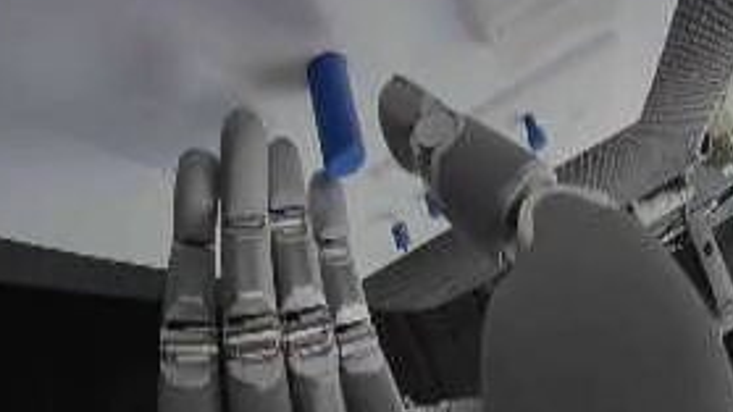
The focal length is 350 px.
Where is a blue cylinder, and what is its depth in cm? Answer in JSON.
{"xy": [337, 119], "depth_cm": 12.2}
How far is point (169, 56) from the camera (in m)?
0.106
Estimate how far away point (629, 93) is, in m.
0.257
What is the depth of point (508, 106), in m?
0.217
